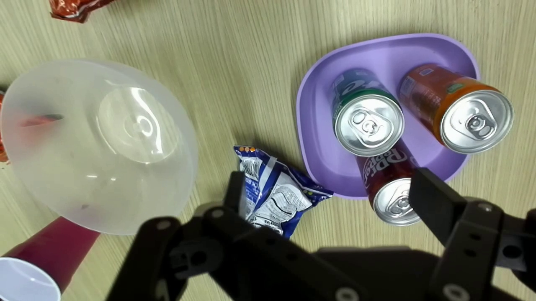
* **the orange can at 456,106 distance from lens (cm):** 24.2
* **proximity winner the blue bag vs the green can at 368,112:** green can
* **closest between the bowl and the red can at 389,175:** red can
